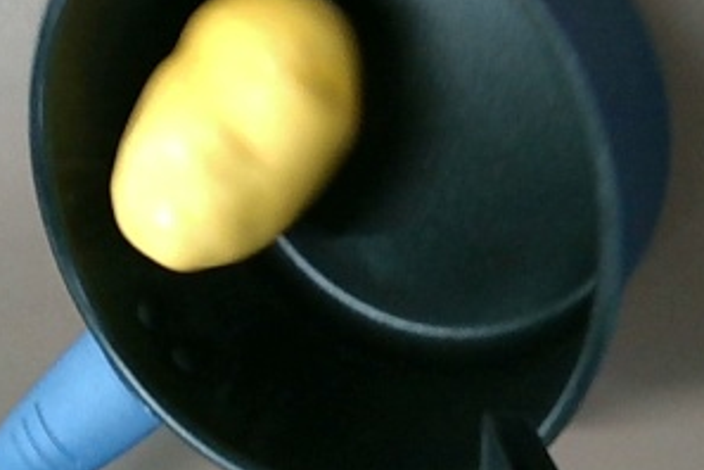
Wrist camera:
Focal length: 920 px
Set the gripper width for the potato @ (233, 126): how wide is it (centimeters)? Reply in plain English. A gripper closing on the potato @ (233, 126) needs an opening of about 6.1 cm.
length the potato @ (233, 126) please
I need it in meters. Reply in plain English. In the real world, the longest dimension of the potato @ (233, 126) is about 0.091 m.
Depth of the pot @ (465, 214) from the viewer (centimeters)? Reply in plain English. The camera is separated from the pot @ (465, 214) by 28.3 cm.
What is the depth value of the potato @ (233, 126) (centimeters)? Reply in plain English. From the lens, the potato @ (233, 126) is about 25.8 cm away.
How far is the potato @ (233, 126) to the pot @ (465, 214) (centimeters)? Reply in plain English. Straight-line distance, the potato @ (233, 126) to the pot @ (465, 214): 8.0 cm.
